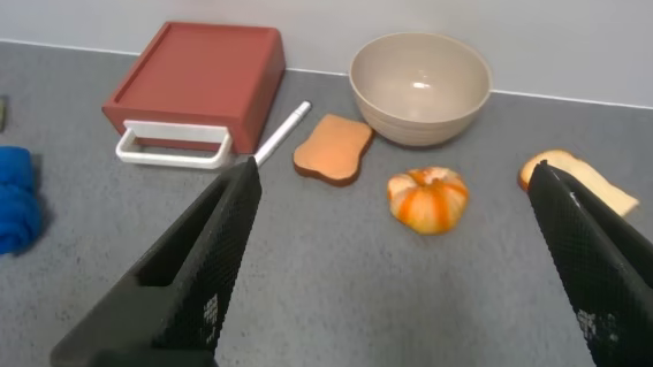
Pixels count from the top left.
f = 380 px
In the photo, does the handle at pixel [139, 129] lie right or left of the toast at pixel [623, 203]? -> Left
The toast is the goal: which vertical direction on screen gets the handle there? -> Down
